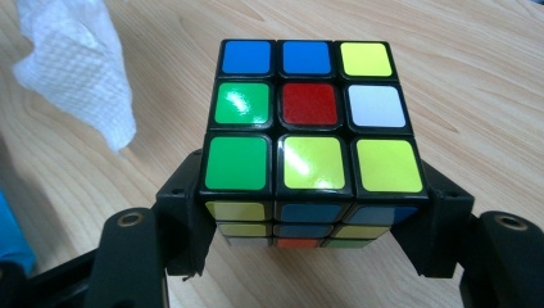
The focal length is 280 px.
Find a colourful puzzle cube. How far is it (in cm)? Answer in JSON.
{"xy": [312, 179], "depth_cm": 6.4}
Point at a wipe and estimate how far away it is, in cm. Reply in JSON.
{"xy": [72, 67], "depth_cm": 13.7}
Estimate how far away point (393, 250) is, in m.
0.14
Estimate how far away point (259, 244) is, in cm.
10.2
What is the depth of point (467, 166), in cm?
16.3
